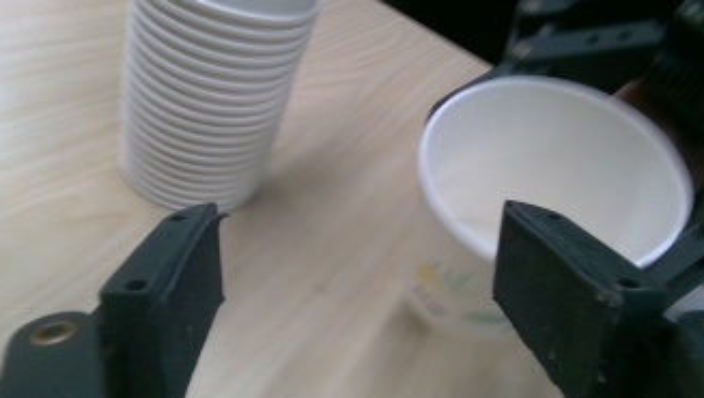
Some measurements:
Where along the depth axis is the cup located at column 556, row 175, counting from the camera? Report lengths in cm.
16.6 cm
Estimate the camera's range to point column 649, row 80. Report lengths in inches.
6.8 in
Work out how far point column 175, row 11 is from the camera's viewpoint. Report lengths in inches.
6.1 in
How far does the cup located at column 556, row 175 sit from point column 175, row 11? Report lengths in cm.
14.2 cm
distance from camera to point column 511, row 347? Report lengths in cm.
23.6 cm
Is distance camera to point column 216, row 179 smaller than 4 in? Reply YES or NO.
NO
